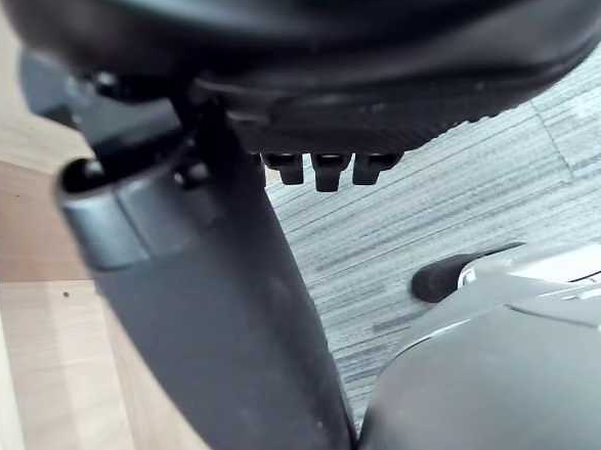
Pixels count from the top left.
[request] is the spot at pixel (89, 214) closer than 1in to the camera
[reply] no
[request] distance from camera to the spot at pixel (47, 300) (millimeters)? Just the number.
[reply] 622
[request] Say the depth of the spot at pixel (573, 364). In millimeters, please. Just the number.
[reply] 94
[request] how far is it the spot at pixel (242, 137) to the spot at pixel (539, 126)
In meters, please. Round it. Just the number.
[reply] 0.64
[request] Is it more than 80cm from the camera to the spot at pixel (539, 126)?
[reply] no
